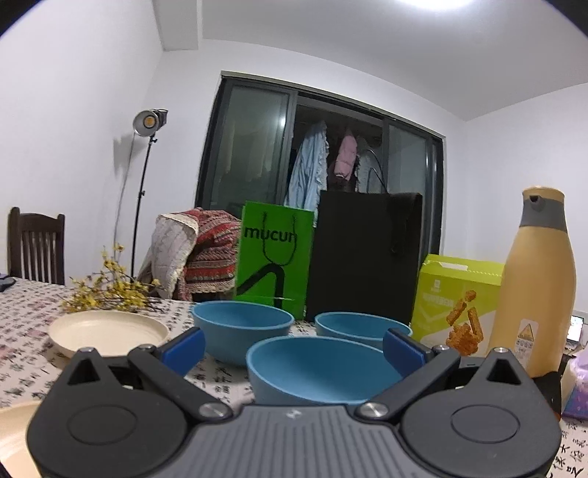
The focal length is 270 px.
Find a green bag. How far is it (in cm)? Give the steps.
Location: (276, 234)
Edges: (238, 256), (309, 264)
Apparent size = sqrt((309 - 238)^2 + (264 - 256)^2) = 71 px
Real size: about 17.2 cm
Depth = focal length * real size / apparent size = 270 * 17.2 / 71 = 65.4 cm
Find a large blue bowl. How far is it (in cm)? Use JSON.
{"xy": [366, 329], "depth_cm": 46.0}
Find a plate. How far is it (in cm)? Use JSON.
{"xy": [115, 332], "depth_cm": 39.1}
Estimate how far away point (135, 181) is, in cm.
160.5
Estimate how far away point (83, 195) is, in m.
1.182
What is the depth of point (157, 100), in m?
1.734
